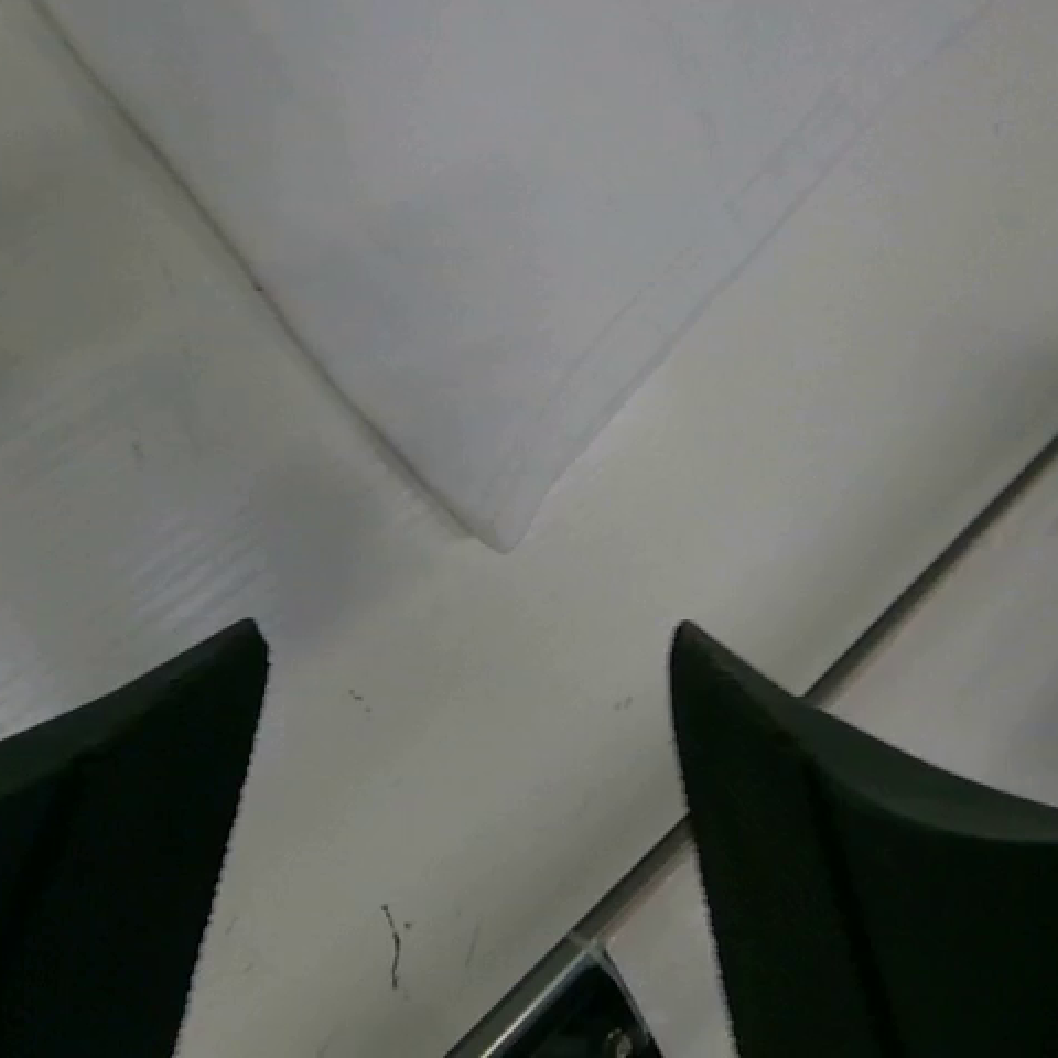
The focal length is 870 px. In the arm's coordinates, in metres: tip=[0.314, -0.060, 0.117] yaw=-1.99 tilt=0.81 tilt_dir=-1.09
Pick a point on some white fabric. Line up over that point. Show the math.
White fabric: at (488, 199)
Spot straight below the gripper: (262, 508)
Offset right in the image: about 0.070 m
Offset up in the image: about 0.081 m
Image right, in the arm's axes = (cos(yaw), sin(yaw)) = (cos(-1.99), sin(-1.99)) = (-0.407, -0.913)
Image up, in the arm's axes = (-sin(yaw), cos(yaw)) = (0.913, -0.407)
Move = offset right * image right + offset up * image up = 0.070 * (-0.407, -0.913) + 0.081 * (0.913, -0.407) = (0.045, -0.097) m
Target = tip + move = (0.314, -0.060) + (0.045, -0.097) = (0.359, -0.157) m
Distance to move = sqrt(0.045^2 + (-0.097)^2) = 0.107 m
Already lined up (within 0.02 m)? 0.107 >= 0.02, so no
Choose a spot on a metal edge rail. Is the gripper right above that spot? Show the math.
Metal edge rail: at (527, 1001)
Spot straight below the gripper: (262, 508)
Offset right in the image: about 0.102 m
Offset up in the image: about -0.228 m
Image right, in the arm's axes = (cos(yaw), sin(yaw)) = (cos(-1.99), sin(-1.99)) = (-0.407, -0.913)
Image up, in the arm's axes = (-sin(yaw), cos(yaw)) = (0.913, -0.407)
Move = offset right * image right + offset up * image up = 0.102 * (-0.407, -0.913) + (-0.228) * (0.913, -0.407) = (-0.250, 0.000) m
Target = tip + move = (0.314, -0.060) + (-0.250, 0.000) = (0.064, -0.060) m
Distance to move = sqrt((-0.250)^2 + 0.000^2) = 0.250 m
Lined up (within 0.02 m)? 0.250 >= 0.02, so no
